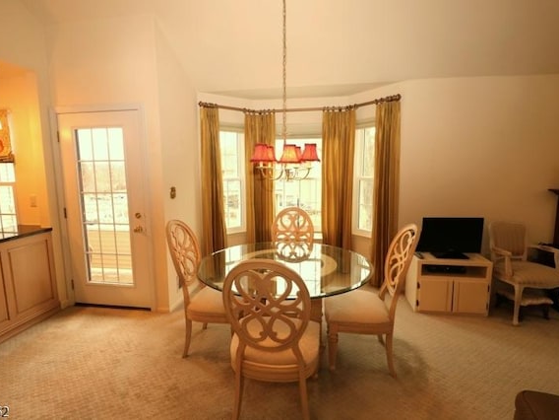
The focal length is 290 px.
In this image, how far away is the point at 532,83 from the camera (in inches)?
129

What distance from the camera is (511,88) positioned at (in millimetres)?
3287

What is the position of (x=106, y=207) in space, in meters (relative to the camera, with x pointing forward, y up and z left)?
(2.99, 0.03, 1.81)

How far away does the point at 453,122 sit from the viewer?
3.38 meters

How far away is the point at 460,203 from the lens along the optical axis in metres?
3.48

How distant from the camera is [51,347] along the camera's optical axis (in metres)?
2.42

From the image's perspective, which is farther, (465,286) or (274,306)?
(465,286)

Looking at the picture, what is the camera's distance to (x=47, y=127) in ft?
9.44

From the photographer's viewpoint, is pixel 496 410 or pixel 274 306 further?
pixel 496 410

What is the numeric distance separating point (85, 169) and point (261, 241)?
2.32m

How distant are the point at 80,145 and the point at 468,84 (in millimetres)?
4257

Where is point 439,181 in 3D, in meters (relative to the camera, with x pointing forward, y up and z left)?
(3.48, 0.33, -1.88)

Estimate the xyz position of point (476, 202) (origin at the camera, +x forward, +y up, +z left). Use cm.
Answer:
(346, 9, -229)

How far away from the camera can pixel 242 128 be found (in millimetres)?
4087

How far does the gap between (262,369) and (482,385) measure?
1.61 meters

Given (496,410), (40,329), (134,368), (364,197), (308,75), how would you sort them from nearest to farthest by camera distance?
1. (496,410)
2. (134,368)
3. (40,329)
4. (308,75)
5. (364,197)

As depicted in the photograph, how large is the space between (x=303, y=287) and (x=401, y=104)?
2897mm

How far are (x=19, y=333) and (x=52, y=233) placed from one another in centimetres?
97

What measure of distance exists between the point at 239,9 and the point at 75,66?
1.72 metres

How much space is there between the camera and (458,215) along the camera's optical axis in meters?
3.50

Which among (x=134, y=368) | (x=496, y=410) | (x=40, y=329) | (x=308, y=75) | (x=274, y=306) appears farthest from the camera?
(x=308, y=75)

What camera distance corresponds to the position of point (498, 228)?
3333 mm

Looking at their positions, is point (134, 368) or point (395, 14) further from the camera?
point (395, 14)
